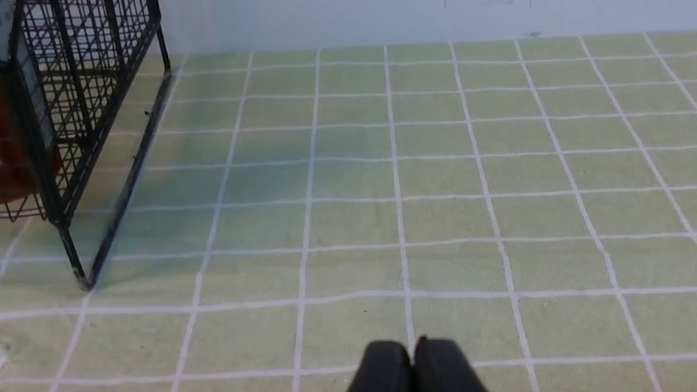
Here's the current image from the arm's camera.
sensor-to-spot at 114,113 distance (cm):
44.8
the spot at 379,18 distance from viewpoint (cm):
58.7
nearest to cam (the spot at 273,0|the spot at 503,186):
spot at 503,186
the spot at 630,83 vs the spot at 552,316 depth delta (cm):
17.6
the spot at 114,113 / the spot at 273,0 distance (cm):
17.9
